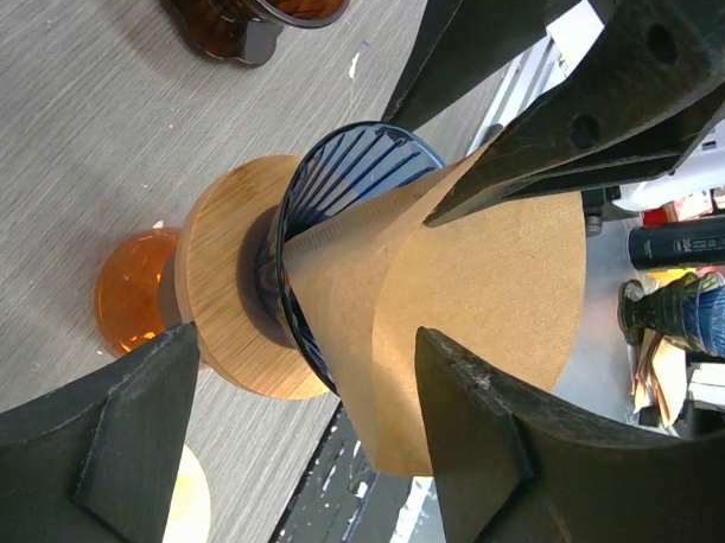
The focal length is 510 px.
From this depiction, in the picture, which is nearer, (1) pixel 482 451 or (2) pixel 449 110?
(1) pixel 482 451

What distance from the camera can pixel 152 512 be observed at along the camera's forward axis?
0.341 ft

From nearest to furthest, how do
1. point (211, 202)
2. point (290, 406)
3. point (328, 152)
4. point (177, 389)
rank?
point (177, 389), point (328, 152), point (211, 202), point (290, 406)

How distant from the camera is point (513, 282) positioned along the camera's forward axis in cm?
17.5

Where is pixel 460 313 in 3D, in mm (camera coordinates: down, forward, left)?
(14, 170, -31)

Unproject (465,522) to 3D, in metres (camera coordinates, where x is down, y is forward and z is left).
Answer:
(0.049, 0.102, -0.020)

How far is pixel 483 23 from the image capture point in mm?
154

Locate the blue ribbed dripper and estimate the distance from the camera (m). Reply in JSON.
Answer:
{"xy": [345, 163], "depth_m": 0.180}

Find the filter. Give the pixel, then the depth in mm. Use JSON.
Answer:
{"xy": [475, 281], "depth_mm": 173}

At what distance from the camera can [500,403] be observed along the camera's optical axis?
3.54 inches

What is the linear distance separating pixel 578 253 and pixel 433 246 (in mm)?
50

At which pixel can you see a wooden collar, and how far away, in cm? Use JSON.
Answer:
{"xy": [220, 281], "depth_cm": 18.3}

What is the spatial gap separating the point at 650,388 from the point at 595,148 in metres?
0.760

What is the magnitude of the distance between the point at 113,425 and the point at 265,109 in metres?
0.328

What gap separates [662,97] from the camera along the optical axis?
0.099m

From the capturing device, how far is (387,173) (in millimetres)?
194

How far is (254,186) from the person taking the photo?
19.7 cm

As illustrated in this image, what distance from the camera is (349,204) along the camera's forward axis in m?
0.203

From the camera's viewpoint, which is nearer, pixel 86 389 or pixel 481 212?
pixel 86 389

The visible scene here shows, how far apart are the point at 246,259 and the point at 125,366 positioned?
93 mm
